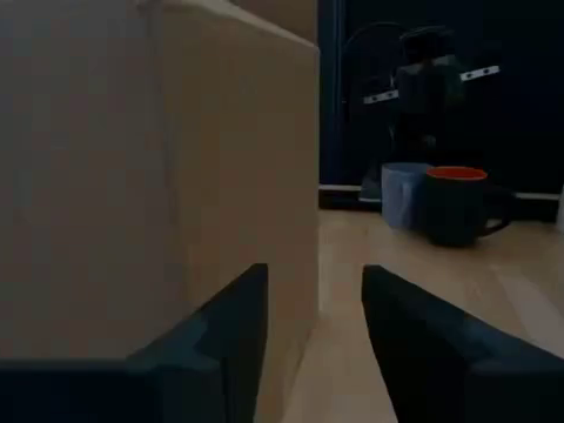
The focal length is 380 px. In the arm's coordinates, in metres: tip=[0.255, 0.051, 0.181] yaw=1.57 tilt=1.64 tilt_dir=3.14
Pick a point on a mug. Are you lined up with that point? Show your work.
Mug: at (460, 192)
Where the gripper would land, going straight down: below the picture
Gap right in the picture ≈ 0.222 m
Gap up in the picture ≈ 0.382 m
Picture right, in the arm's axes = (cos(yaw), sin(yaw)) = (cos(1.57), sin(1.57)) = (0.001, 1.000)
Picture up, in the arm's axes = (-sin(yaw), cos(yaw)) = (-1.000, 0.001)
Move = gap right × picture right + gap up × picture up = 0.222 × (0.001, 1.000) + 0.382 × (-1.000, 0.001) = (-0.382, 0.222) m
Goal = tip + move = (0.255, 0.051) + (-0.382, 0.222) = (-0.127, 0.273) m
Distance to move = √((-0.382)² + 0.222²) = 0.442 m
Lined up (within 0.02 m)? 0.442 ≥ 0.02, so no
